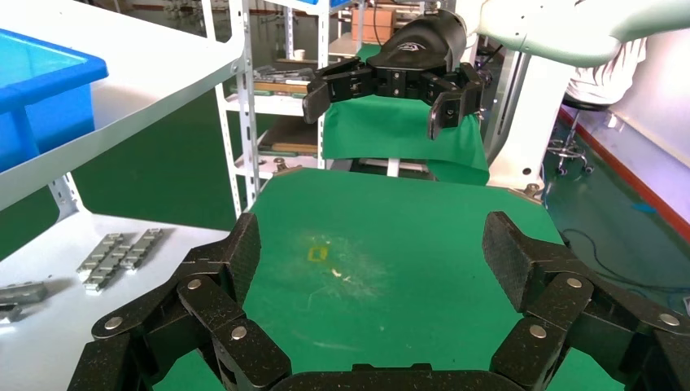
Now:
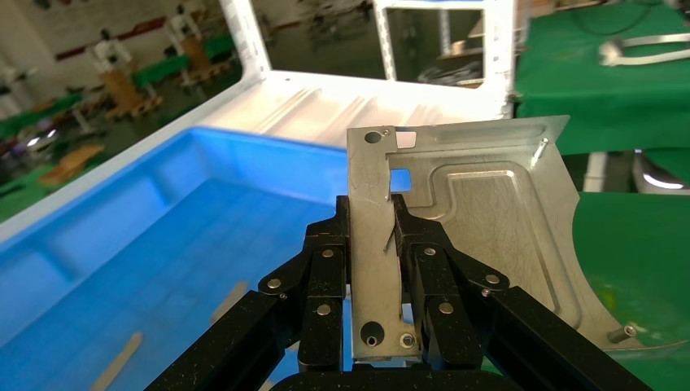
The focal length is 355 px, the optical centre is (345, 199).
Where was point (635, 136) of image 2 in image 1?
[416, 147]
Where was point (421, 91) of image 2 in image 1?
[160, 32]
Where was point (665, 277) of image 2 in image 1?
[372, 235]
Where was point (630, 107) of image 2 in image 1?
[412, 121]
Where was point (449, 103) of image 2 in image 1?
[185, 46]
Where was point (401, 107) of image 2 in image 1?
[130, 41]
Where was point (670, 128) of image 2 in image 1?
[439, 143]
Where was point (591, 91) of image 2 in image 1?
[385, 103]
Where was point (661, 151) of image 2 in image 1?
[434, 162]
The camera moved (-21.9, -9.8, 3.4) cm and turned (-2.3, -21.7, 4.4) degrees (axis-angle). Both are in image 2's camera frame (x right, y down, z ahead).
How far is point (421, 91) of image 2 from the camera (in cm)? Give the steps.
In image 1: (160, 32)
Lens distortion: small
With the camera's turn undone = (160, 32) rotated by (2.3, 21.7, -4.4) degrees = (296, 43)
Disparity in x = 296 - 421 = -125 px
Pixels from centre = 296 - 345 = -49 px
Depth = (focal length * move right - pixels from centre * move ahead) / disparity = (355 * (-21.9) - (-49) * 3.4) / (-125) = (-7774.5 - (-166.6)) / (-125) = -7607.9 / (-125) = 60.9 cm
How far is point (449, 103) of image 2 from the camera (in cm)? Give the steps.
In image 1: (185, 46)
Lens distortion: small
With the camera's turn undone = (185, 46) rotated by (2.3, 21.7, -4.4) degrees = (317, 51)
Disparity in x = 317 - 449 = -132 px
Pixels from centre = 317 - 345 = -28 px
Depth = (focal length * move right - pixels from centre * move ahead) / disparity = (355 * (-21.9) - (-28) * 3.4) / (-132) = (-7774.5 - (-95.2)) / (-132) = -7679.3 / (-132) = 58.2 cm
